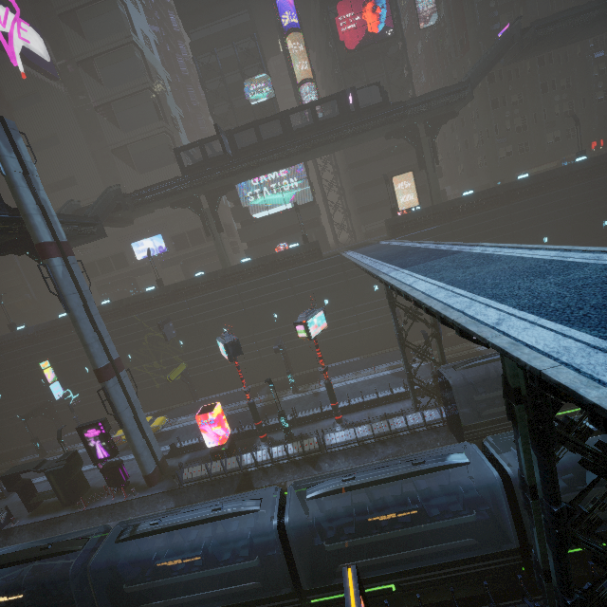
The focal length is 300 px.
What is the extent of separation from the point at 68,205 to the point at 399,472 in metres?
37.4

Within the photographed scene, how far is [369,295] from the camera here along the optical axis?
33.9 metres

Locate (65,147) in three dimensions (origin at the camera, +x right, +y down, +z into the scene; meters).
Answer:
(-35.72, -23.45, 45.62)

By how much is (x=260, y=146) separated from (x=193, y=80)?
199 feet

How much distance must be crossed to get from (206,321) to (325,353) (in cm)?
1428

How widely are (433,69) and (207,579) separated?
64746mm

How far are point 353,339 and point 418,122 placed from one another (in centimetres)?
2532

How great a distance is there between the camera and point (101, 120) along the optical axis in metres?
44.7

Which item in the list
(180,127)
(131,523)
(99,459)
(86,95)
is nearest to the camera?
(131,523)

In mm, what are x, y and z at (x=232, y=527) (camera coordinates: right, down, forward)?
(-3088, 9804, 13266)

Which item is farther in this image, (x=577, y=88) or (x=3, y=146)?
(x=577, y=88)

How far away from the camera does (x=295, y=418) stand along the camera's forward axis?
83.4 feet

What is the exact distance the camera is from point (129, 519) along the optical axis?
21.3m

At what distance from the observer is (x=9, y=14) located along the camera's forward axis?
37594 mm

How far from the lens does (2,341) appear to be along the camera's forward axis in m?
36.8

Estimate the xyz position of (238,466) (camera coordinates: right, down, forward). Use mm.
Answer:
(-4780, 11966, 22328)

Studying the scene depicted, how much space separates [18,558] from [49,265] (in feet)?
51.4

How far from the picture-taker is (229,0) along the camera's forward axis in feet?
124

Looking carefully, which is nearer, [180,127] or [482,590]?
[482,590]

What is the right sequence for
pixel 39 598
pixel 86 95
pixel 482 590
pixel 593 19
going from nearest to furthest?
pixel 482 590, pixel 39 598, pixel 593 19, pixel 86 95

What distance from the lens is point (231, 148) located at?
31.4 metres

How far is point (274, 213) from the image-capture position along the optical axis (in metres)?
42.1

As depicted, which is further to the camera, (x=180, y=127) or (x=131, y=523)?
(x=180, y=127)
